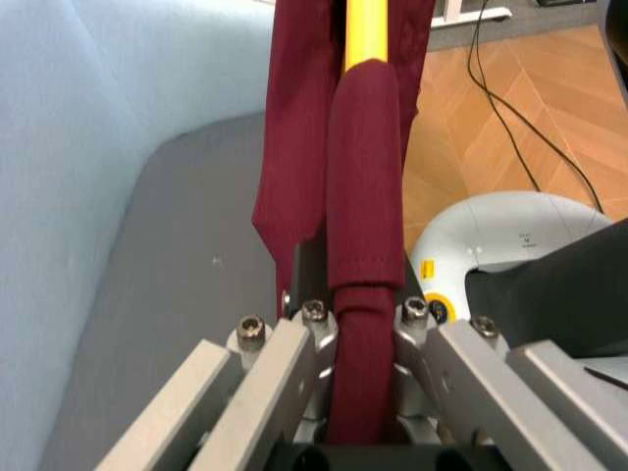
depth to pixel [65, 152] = 23.7 inches
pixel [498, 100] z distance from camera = 55.1 inches
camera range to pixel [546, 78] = 56.7 inches
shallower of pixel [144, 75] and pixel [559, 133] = pixel [144, 75]
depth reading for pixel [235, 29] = 25.9 inches
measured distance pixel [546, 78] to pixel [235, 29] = 58.6 inches
